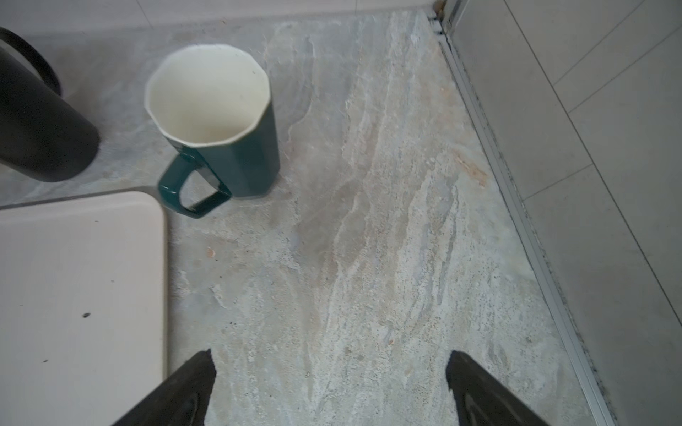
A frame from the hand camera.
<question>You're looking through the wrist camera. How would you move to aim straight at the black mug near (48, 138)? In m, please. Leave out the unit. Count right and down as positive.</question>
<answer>(-0.264, -0.059)</answer>
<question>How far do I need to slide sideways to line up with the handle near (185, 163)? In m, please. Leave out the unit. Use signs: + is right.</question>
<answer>-0.095</answer>
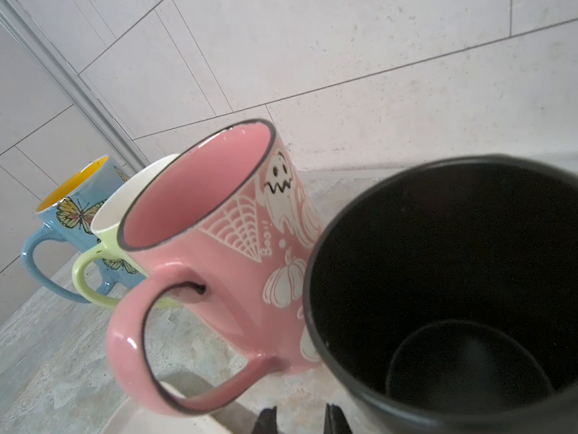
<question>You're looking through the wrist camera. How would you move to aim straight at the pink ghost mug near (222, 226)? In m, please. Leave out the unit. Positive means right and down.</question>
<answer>(-0.027, -0.047)</answer>
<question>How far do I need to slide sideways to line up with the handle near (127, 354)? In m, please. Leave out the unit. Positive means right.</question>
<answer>-0.055</answer>
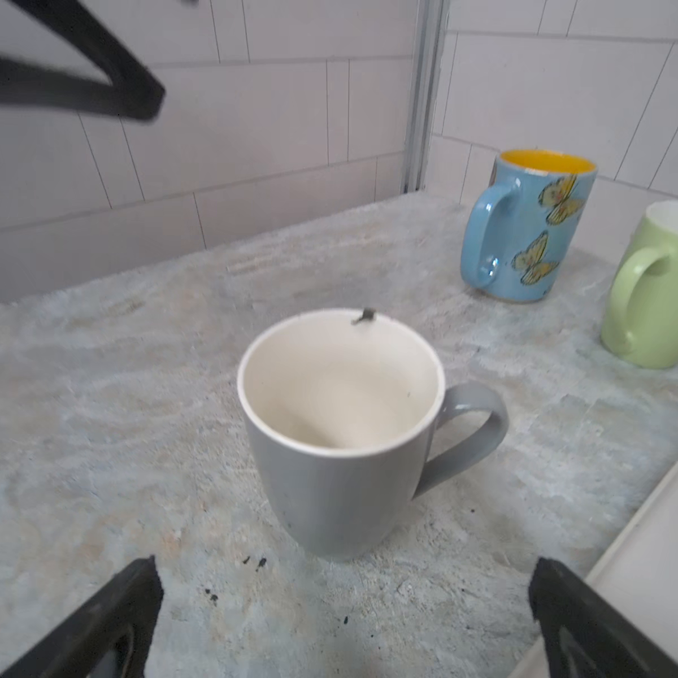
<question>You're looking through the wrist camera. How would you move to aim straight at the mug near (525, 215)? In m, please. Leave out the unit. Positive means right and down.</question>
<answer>(0.165, -0.047)</answer>
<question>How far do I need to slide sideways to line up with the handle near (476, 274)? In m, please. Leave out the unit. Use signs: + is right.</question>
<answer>0.127</answer>
